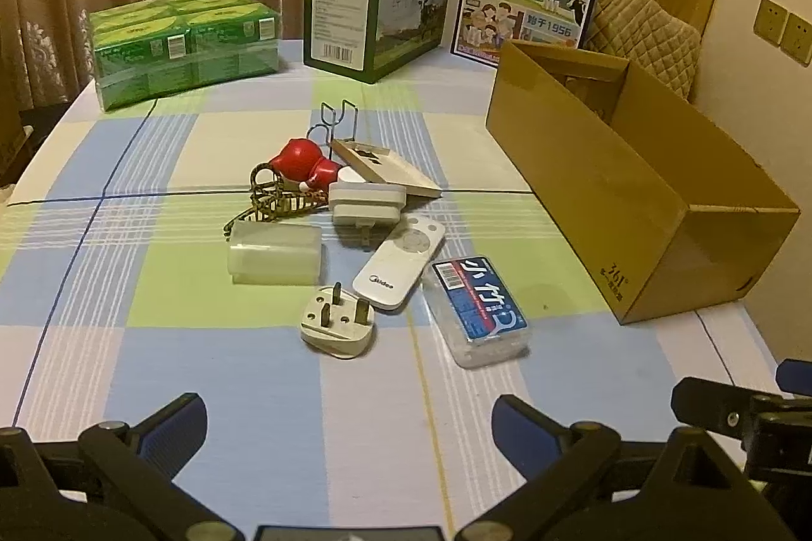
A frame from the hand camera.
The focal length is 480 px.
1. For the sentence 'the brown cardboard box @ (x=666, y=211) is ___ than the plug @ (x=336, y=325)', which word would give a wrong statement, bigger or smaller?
smaller
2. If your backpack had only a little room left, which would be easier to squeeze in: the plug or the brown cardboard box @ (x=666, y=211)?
the plug
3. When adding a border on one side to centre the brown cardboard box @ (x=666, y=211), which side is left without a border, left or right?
left
